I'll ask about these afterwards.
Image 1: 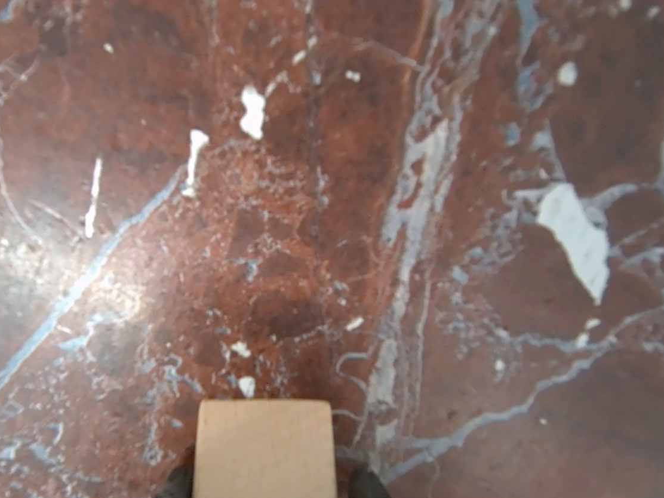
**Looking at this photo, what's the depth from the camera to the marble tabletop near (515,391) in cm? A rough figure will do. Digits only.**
10

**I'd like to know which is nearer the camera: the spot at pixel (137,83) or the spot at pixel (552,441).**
spot at pixel (137,83)

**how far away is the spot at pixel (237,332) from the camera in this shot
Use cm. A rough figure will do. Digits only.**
9

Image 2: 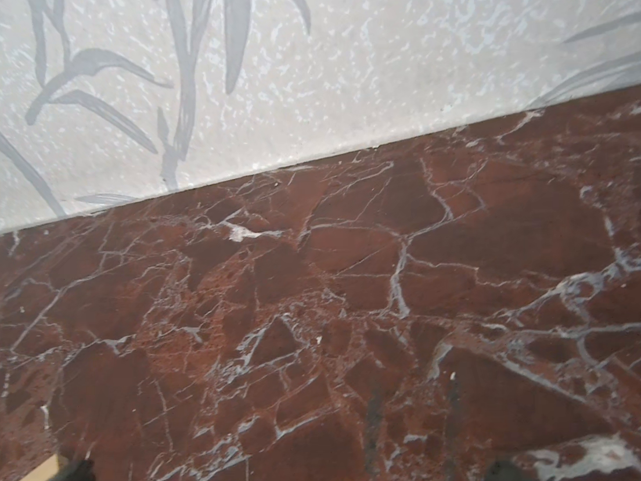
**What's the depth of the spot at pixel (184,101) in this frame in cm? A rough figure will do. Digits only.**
48

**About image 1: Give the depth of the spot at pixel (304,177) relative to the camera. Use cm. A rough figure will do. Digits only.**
8

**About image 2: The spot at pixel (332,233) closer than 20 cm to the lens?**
No

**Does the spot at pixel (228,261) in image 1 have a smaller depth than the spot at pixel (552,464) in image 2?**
Yes

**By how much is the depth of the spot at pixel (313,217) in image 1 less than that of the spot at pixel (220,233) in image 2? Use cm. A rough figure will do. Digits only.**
36

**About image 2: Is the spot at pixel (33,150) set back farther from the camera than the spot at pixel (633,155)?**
Yes

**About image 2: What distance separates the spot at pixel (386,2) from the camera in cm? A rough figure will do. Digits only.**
42

